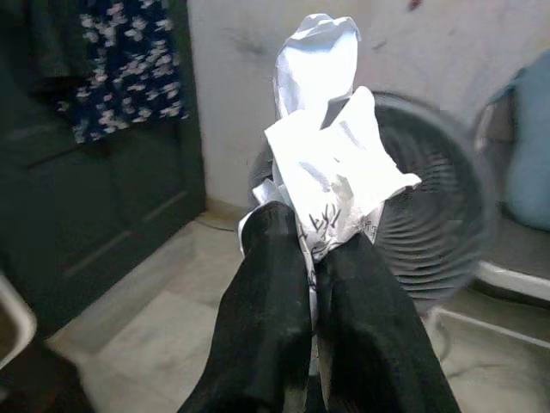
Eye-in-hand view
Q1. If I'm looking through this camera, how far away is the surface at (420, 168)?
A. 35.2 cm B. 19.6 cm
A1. A

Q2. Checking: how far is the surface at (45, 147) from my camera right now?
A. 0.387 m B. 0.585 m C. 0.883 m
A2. C

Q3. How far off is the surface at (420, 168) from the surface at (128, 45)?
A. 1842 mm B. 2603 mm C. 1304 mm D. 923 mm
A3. D

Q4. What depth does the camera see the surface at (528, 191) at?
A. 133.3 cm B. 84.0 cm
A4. B

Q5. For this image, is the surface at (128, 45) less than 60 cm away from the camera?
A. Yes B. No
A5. B

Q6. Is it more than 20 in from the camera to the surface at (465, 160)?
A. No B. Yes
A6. A

